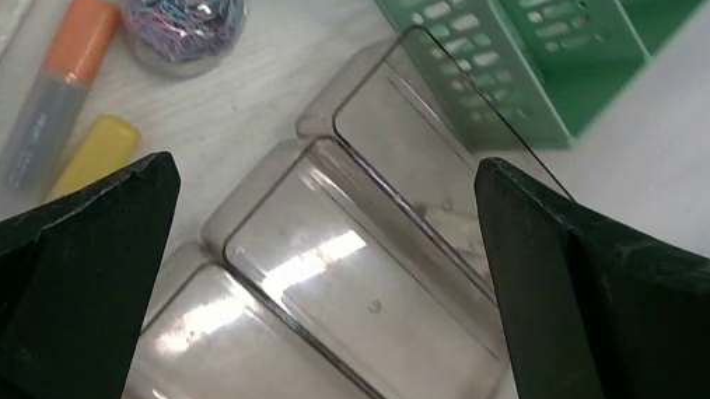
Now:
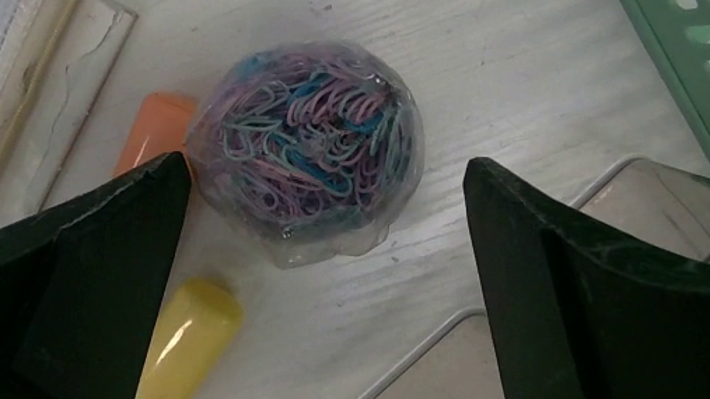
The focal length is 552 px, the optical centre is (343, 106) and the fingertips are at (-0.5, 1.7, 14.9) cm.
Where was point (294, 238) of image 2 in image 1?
[176, 62]
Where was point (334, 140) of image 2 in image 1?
[199, 6]
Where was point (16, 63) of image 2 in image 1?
out of view
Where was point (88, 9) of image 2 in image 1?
out of view
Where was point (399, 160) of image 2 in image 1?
[235, 17]
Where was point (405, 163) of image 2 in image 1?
[238, 19]
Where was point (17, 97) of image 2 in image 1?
out of view
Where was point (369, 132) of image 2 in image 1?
[217, 2]
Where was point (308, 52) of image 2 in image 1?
out of view
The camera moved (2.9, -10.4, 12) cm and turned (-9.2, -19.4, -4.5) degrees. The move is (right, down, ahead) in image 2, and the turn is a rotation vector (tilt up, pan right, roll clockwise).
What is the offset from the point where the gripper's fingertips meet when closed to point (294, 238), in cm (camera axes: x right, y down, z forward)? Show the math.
Match in image 1: (176, 62)
Lens distortion: small
Corrected for the turn = (176, 62) rotated by (9.2, 19.4, 4.5) degrees = (374, -32)
Parallax in y = -32 - 238 = -270 px
Pixels from centre = -32 - 106 = -138 px
Depth = (focal length × move down - pixels from centre × move ahead) / parallax = (552 × (-10.4) - (-138) × 12) / (-270) = (-5740.8 - (-1656)) / (-270) = -4084.8 / (-270) = 15.1 cm
Right of the camera = (x - centre x) × depth / focal length = (294 - 343) × 15.1 / 552 = -1.3 cm
Down from the camera = (y - centre y) × depth / focal length = (238 - 106) × 15.1 / 552 = 3.6 cm
From the fingertips = (right, down, depth) - fingertips = (-1.3, 3.6, 15.1) - (-0.5, 1.7, 14.9) = (-0.8, 1.9, 0.2) cm
Is that point where the fingertips would close? maybe
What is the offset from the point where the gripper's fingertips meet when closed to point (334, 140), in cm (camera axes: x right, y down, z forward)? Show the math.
Match in image 1: (199, 6)
Lens distortion: small
Corrected for the turn = (199, 6) rotated by (9.2, 19.4, 4.5) degrees = (399, -90)
Parallax in y = -90 - 140 = -230 px
Pixels from centre = -90 - 106 = -196 px
Depth = (focal length × move down - pixels from centre × move ahead) / parallax = (552 × (-10.4) - (-196) × 12) / (-230) = (-5740.8 - (-2352)) / (-230) = -3388.8 / (-230) = 14.7 cm
Right of the camera = (x - centre x) × depth / focal length = (334 - 343) × 14.7 / 552 = -0.2 cm
Down from the camera = (y - centre y) × depth / focal length = (140 - 106) × 14.7 / 552 = 0.9 cm
From the fingertips = (right, down, depth) - fingertips = (-0.2, 0.9, 14.7) - (-0.5, 1.7, 14.9) = (0.3, -0.8, -0.2) cm
Is that point where the fingertips would close? yes
